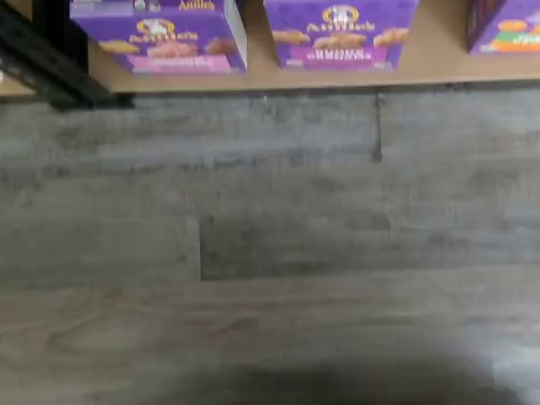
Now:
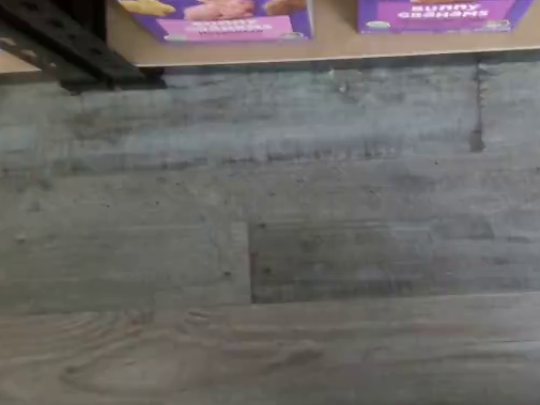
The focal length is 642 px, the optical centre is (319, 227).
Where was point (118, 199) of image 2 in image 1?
[94, 197]
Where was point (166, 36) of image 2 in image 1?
[133, 69]
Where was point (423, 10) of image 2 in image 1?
[324, 53]
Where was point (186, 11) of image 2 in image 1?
[148, 51]
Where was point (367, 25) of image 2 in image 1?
[287, 63]
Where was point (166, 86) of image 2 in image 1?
[134, 107]
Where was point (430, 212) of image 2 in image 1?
[342, 208]
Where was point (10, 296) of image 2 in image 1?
[5, 275]
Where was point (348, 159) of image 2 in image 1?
[278, 167]
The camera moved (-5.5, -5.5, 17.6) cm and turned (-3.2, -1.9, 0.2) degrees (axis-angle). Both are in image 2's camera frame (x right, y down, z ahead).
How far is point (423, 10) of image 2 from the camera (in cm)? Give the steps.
Match in image 1: (324, 53)
Lens distortion: small
Corrected for the turn = (324, 53) rotated by (3.2, 1.9, -0.2) degrees = (345, 14)
Parallax in x = 345 - 423 = -78 px
Pixels from centre = 345 - 319 = 26 px
Depth = (focal length · move right - pixels from centre · move ahead) / parallax = (642 · (-5.5) - 26 · 17.6) / (-78) = (-3531 - 457.6) / (-78) = -3988.6 / (-78) = 51.1 cm
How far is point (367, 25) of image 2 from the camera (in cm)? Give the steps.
Match in image 1: (287, 63)
Lens distortion: small
Corrected for the turn = (287, 63) rotated by (3.2, 1.9, -0.2) degrees = (307, 24)
Parallax in x = 307 - 367 = -60 px
Pixels from centre = 307 - 319 = -12 px
Depth = (focal length · move right - pixels from centre · move ahead) / parallax = (642 · (-5.5) - (-12) · 17.6) / (-60) = (-3531 - (-211.2)) / (-60) = -3319.8 / (-60) = 55.3 cm
